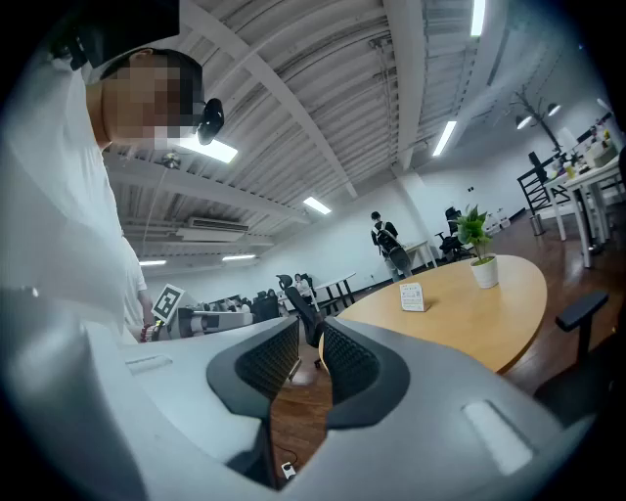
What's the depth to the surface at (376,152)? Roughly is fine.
Estimated at 318 cm.
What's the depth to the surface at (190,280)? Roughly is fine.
Estimated at 423 cm.
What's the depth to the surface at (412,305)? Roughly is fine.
Estimated at 58 cm.
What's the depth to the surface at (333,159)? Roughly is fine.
Estimated at 249 cm.
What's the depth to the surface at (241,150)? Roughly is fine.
Estimated at 196 cm.
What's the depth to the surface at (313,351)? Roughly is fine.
Estimated at 193 cm.
